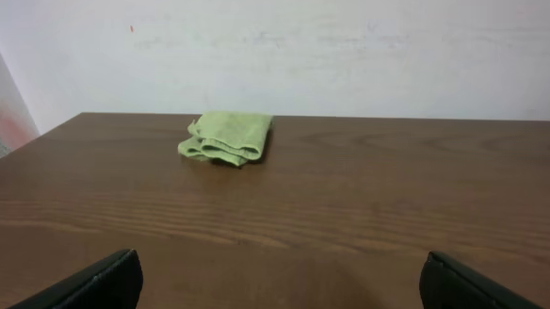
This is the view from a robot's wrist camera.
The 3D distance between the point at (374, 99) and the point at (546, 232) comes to 364 mm.
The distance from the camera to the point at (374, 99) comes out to 615 mm.
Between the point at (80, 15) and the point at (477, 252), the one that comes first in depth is the point at (477, 252).
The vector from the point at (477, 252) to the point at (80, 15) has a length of 792 mm.
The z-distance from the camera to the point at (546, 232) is 323 mm.
